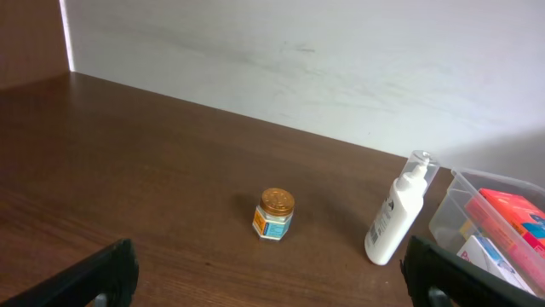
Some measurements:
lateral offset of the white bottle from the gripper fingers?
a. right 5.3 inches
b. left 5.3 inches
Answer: a
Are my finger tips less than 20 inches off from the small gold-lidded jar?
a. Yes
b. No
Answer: a
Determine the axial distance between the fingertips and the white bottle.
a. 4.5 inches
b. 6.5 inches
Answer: b
